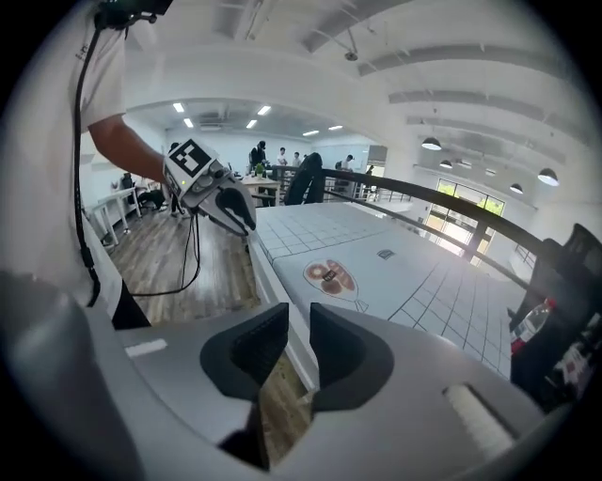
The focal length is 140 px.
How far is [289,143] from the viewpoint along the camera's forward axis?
4584 millimetres

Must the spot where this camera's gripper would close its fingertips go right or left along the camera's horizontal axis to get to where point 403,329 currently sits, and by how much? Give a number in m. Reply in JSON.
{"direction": "right", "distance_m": 0.059}

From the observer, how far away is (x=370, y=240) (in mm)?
582

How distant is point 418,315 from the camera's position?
25.3cm

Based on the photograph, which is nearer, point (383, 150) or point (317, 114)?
point (317, 114)

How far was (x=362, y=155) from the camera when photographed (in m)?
4.249

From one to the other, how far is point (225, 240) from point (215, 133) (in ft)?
14.746

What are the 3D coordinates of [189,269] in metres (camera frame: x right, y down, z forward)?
(-1.221, 0.370, 1.307)

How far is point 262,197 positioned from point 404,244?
1.197m

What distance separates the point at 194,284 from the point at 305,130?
5440 mm

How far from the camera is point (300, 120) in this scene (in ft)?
13.327

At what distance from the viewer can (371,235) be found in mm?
636

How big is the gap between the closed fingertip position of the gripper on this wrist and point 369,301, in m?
0.276

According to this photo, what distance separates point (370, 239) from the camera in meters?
0.597

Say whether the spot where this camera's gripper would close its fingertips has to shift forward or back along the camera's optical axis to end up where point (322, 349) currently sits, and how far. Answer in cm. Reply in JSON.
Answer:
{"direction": "back", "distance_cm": 2.0}

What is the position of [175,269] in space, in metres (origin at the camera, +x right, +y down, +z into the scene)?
(-1.397, 0.376, 1.260)

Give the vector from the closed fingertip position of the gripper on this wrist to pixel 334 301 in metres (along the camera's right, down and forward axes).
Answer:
(0.082, 0.095, 0.193)

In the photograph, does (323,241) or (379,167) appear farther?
(379,167)

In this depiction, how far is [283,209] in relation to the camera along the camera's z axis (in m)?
0.861

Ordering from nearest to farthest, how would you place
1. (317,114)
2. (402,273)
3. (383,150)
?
(402,273) → (317,114) → (383,150)

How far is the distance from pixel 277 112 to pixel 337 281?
5437mm

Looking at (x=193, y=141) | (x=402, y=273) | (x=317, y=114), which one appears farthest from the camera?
(x=317, y=114)

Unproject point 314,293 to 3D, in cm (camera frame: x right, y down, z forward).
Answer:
(3.2, 13.6, 31.7)

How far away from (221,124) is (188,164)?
5.680 m

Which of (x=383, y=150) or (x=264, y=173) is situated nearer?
(x=264, y=173)

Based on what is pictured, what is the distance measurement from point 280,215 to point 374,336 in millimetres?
746

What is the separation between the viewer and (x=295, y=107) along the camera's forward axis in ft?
7.109
